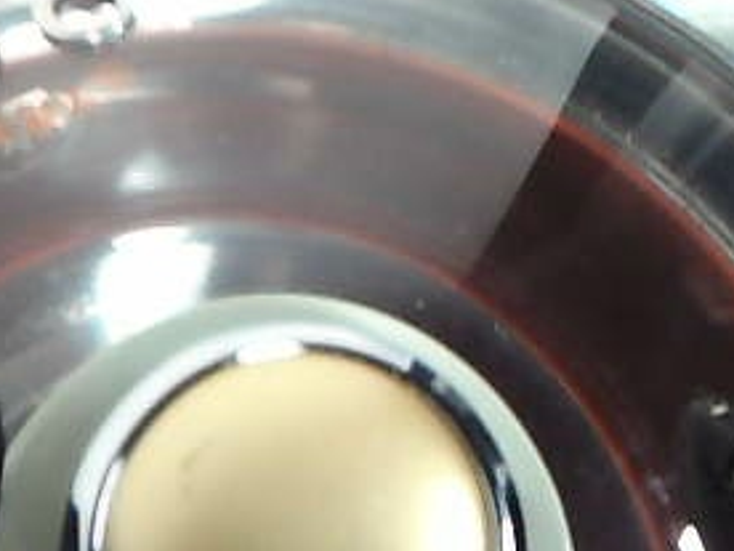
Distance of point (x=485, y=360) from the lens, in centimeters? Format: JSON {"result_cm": 24.0}
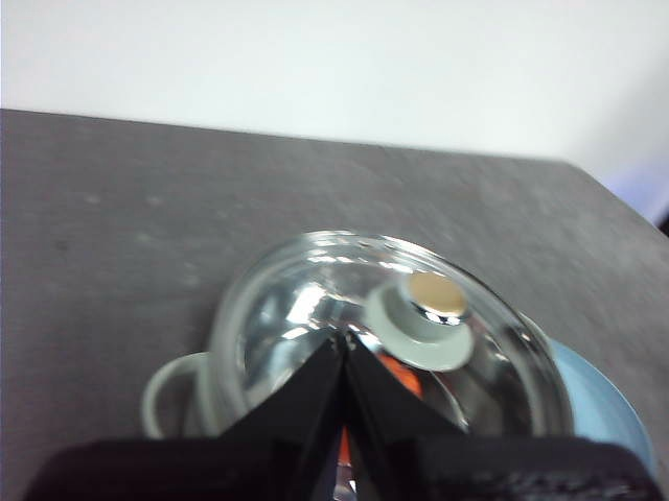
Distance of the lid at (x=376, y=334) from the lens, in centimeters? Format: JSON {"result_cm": 27.8}
